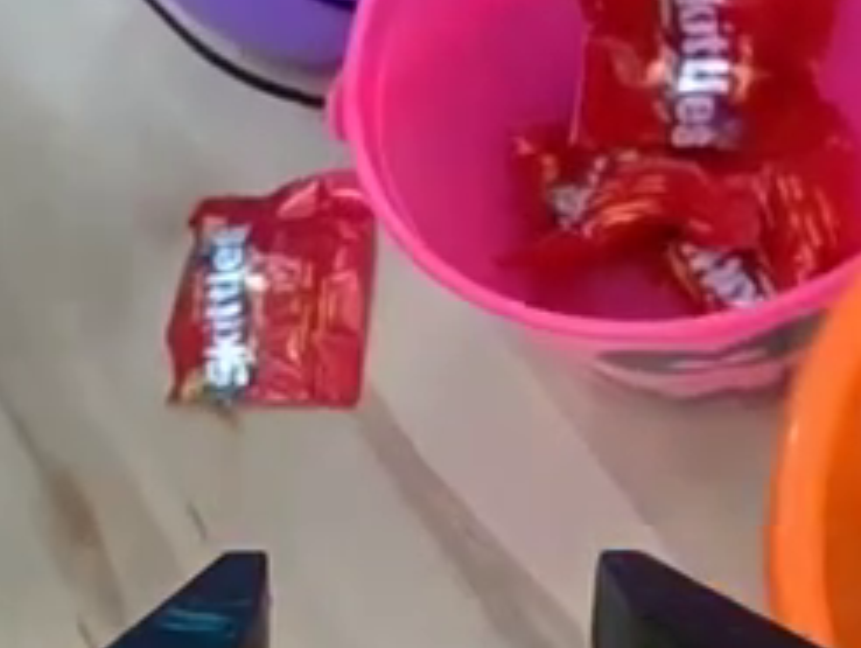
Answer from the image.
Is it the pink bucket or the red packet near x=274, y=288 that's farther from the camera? red packet
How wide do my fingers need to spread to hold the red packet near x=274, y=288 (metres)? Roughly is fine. 0.07
